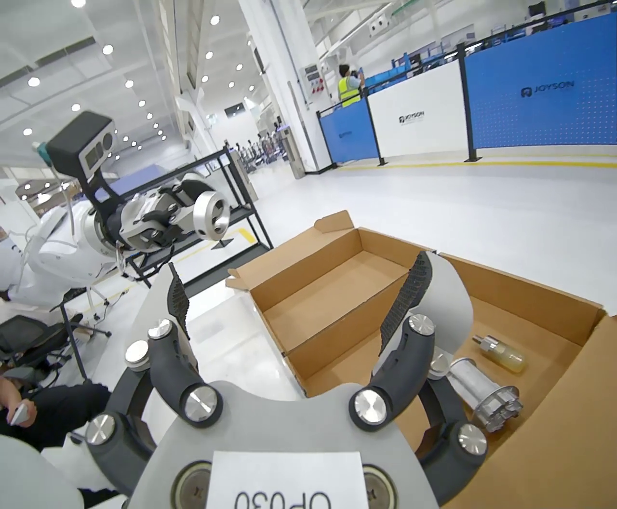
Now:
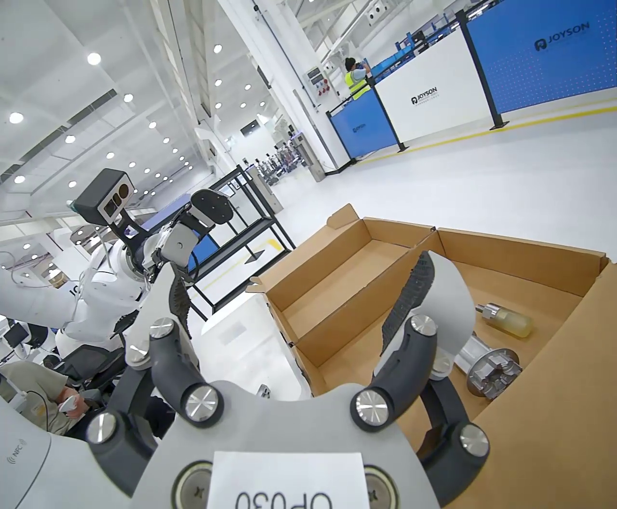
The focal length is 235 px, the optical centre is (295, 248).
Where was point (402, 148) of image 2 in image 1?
[382, 163]
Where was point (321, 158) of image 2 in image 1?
[304, 156]
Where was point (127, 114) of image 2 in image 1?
[102, 67]
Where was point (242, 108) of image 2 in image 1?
[229, 88]
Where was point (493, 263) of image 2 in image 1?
[489, 295]
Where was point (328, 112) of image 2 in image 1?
[319, 112]
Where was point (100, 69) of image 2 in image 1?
[83, 12]
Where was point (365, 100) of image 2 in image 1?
[355, 109]
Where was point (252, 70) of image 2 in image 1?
[247, 51]
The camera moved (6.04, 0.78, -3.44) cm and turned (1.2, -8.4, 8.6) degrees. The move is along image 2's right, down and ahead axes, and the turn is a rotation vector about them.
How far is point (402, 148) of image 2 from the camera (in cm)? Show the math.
Same point in image 1: (382, 163)
Lens distortion: small
Without the rotation = (382, 163) rotated by (-1.2, 8.4, -8.6) degrees = (408, 148)
Disparity in x = 408 - 402 = 6 px, too small to triangulate
Estimated depth ≈ 345.9 cm
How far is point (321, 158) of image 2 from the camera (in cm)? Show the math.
Same point in image 1: (304, 156)
Lens distortion: small
Without the rotation = (304, 156) rotated by (-1.2, 8.4, -8.6) degrees = (325, 158)
Disparity in x = 325 - 321 = 4 px, too small to triangulate
Estimated depth ≈ 435.2 cm
